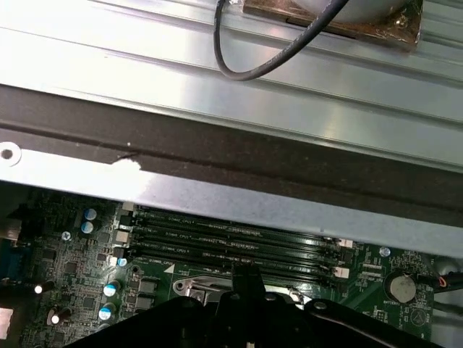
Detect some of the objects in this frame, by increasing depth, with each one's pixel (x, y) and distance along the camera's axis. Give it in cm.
green computer motherboard: [107, 262]; 19.9 cm
black cable: [453, 280]; 23.0 cm

